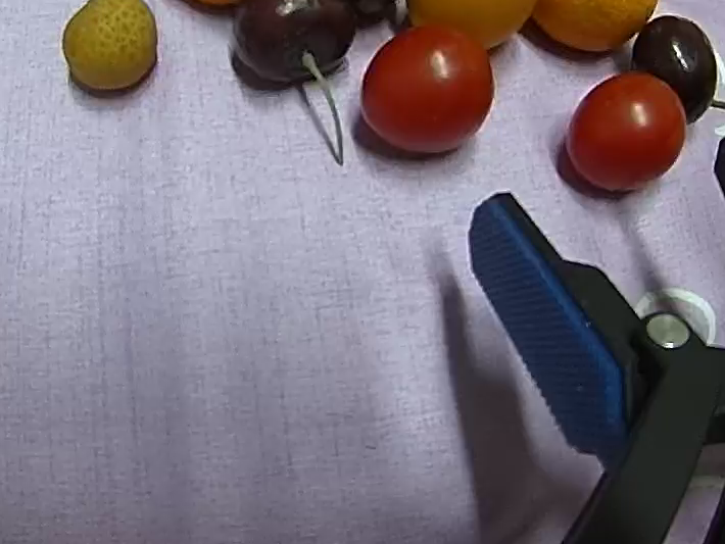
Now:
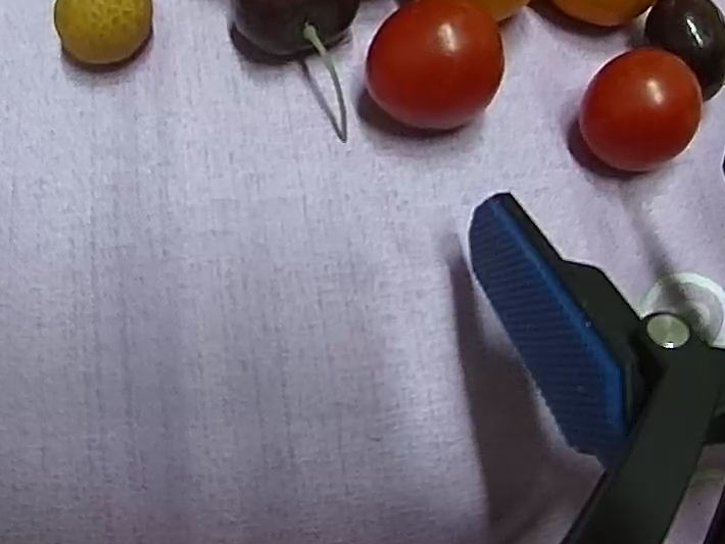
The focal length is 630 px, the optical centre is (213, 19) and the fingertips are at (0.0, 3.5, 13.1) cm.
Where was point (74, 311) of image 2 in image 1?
[81, 325]
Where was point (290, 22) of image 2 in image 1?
[289, 51]
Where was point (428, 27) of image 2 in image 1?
[421, 55]
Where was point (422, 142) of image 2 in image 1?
[415, 164]
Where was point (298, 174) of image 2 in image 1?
[297, 195]
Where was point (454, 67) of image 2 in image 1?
[446, 93]
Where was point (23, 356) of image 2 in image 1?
[32, 367]
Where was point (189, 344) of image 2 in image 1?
[191, 356]
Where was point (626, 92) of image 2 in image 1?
[612, 115]
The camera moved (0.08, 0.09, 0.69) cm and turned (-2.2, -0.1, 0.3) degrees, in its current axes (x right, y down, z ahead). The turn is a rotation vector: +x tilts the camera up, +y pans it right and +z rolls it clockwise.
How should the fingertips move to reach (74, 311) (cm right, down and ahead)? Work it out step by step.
Match in image 1: (81, 325)
Lens distortion: too large to triangulate
Depth by eye ≈ 12.0 cm
Right of the camera ≈ -2.9 cm
Down from the camera ≈ 6.2 cm
From the fingertips = (right, down, depth) - fingertips = (-2.9, 6.2, 12.0) - (0.0, 3.5, 13.1) = (-2.9, 2.7, -1.1) cm
If I closed now, would that point be between the fingertips? no
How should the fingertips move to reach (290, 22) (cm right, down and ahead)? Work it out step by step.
Match in image 1: (289, 51)
Lens distortion: small
Without the rotation = (289, 51) rotated by (2.2, 0.1, -0.3) degrees = (290, 26)
Parallax in y = 26 - 22 = 4 px, too small to triangulate
Depth by eye ≈ 14.6 cm
Right of the camera = (x - centre x) * depth / focal length = (290 - 213) * 14.6 / 630 = 1.8 cm
Down from the camera = (y - centre y) * depth / focal length = (22 - 19) * 14.6 / 630 = 0.1 cm
From the fingertips = (right, down, depth) - fingertips = (1.8, 0.1, 14.6) - (0.0, 3.5, 13.1) = (1.8, -3.4, 1.5) cm
If I closed now, would that point be between the fingertips? no
